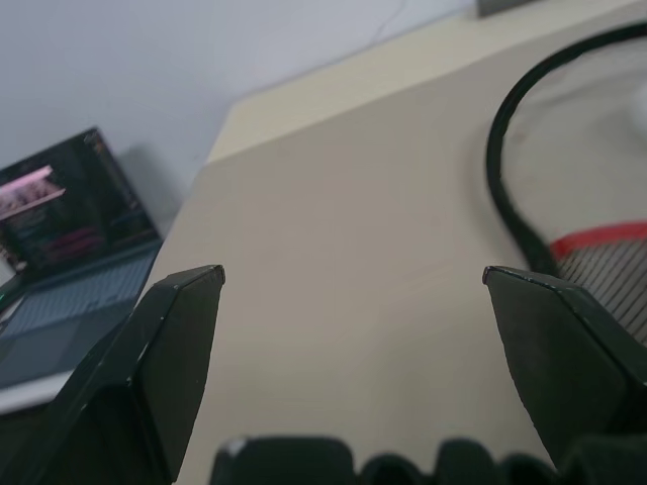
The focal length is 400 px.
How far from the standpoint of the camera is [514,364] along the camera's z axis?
0.089 m

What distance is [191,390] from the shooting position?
0.255 feet

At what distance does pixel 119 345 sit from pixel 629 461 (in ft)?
0.236

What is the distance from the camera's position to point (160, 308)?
0.229 feet

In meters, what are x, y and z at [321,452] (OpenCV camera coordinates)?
(0.000, 0.025, 0.047)

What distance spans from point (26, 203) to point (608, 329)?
3.378 ft

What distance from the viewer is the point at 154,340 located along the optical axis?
0.064 metres

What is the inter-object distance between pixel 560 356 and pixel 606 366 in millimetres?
10

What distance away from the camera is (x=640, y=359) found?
0.060m

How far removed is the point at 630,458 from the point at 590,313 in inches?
1.04

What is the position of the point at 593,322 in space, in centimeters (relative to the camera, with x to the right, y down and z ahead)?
(4.6, 1.4, 6.7)

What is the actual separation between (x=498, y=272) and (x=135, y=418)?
0.084 m

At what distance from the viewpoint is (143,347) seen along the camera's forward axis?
62 millimetres

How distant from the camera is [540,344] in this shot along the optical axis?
0.078 meters

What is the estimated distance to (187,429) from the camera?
0.075m

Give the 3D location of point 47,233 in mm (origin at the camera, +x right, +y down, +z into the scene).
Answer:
(-602, -12, 873)

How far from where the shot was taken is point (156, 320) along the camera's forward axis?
6.7 cm
